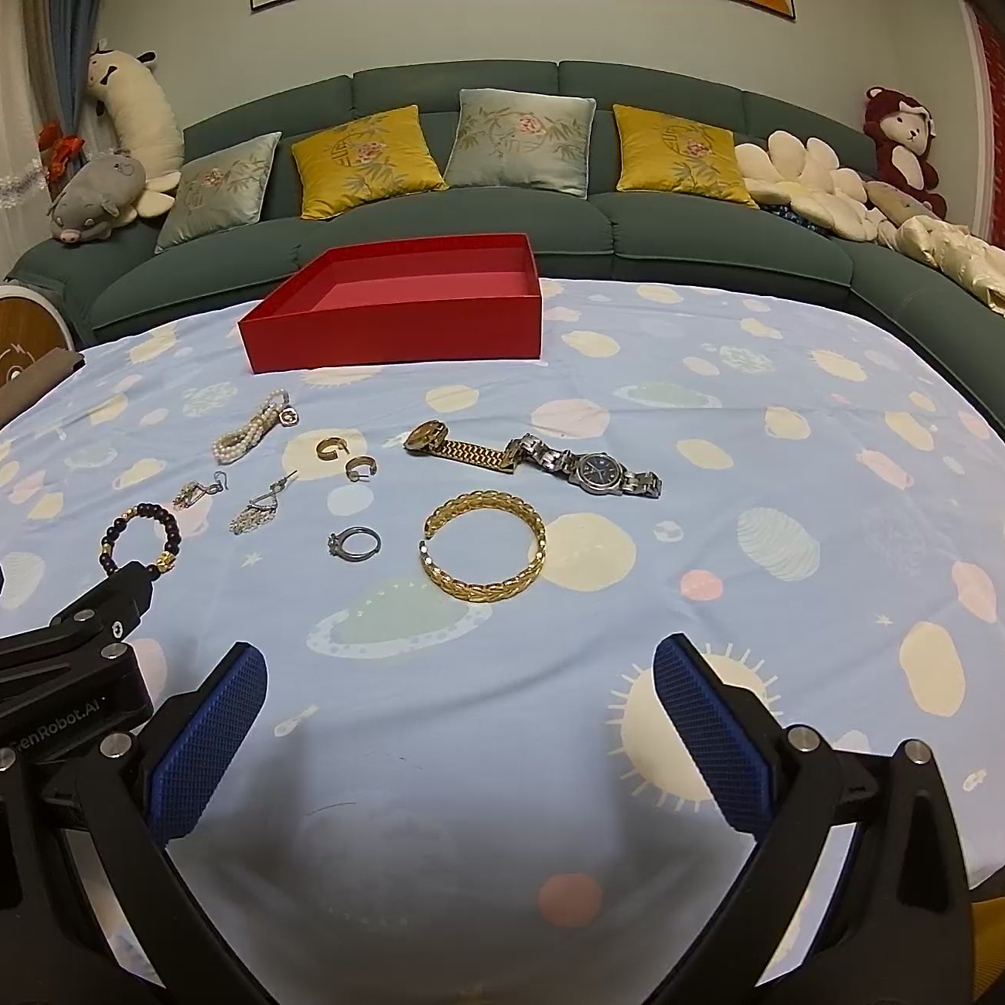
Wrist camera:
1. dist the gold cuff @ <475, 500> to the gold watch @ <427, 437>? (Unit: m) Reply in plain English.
The direct distance between the gold cuff @ <475, 500> and the gold watch @ <427, 437> works out to 0.049 metres.
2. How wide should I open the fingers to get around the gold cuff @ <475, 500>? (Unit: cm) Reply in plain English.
The width of the gold cuff @ <475, 500> is 5.7 centimetres.
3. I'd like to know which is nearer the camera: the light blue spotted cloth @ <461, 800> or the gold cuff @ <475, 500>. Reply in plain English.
Between the light blue spotted cloth @ <461, 800> and the gold cuff @ <475, 500>, the one that comes first in depth is the light blue spotted cloth.
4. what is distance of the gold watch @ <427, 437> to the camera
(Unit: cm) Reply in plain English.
Seen from the camera, the gold watch @ <427, 437> lies at a depth of 25.9 centimetres.
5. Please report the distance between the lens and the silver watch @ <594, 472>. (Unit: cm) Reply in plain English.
The camera sees the silver watch @ <594, 472> at a depth of 23.5 centimetres.
